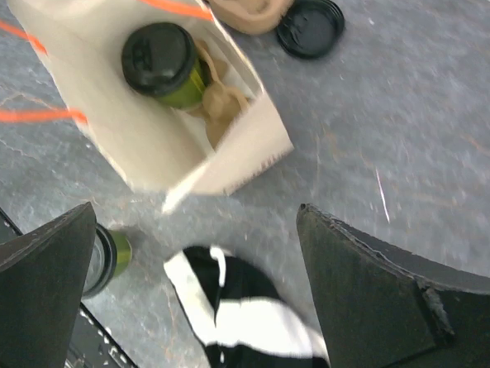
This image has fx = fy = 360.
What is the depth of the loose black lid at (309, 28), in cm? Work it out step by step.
Real size ≈ 9.5 cm
Endpoints: (292, 55), (329, 0)
Size in pixels = √((329 - 292)² + (55 - 0)²) = 66 px
Distance from the camera = focal length · real size / size in pixels = 360 · 9.5 / 66 = 51.8 cm
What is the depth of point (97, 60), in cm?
38.3
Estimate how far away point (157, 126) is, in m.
0.42
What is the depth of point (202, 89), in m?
0.44
